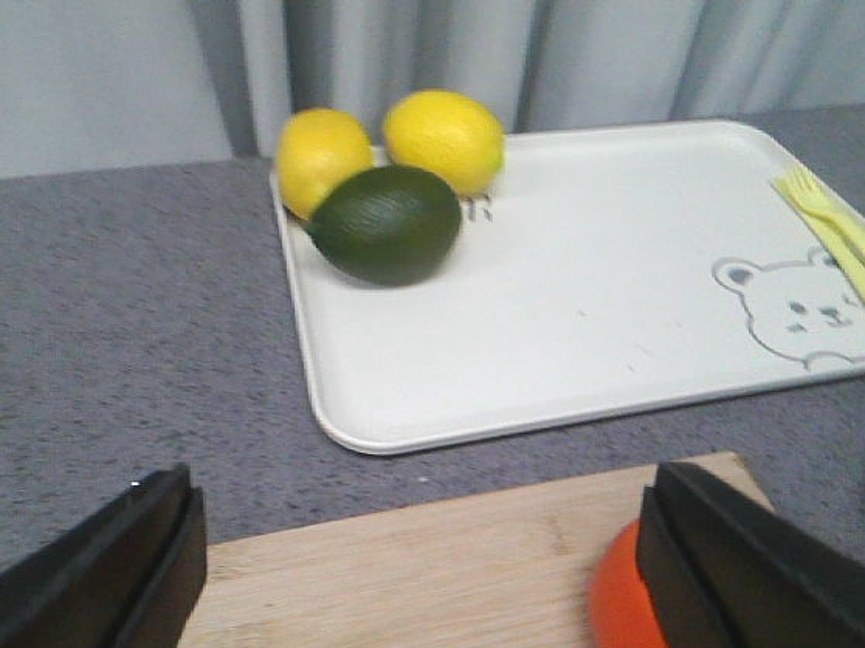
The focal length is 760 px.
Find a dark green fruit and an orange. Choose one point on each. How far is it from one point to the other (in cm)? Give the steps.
Dark green fruit: at (386, 225), depth ~ 40.7 cm
Orange: at (631, 628), depth ~ 25.1 cm
Gap in the image plane ~ 17.9 cm
Depth gap = 40.7 - 25.1 = 15.6 cm
Total distance = sqrt(gap in the image plane**2 + depth gap**2) = sqrt(17.9**2 + 15.6**2) = 23.7 cm
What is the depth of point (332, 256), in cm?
42.4
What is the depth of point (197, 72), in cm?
50.0
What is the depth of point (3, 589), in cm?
7.4
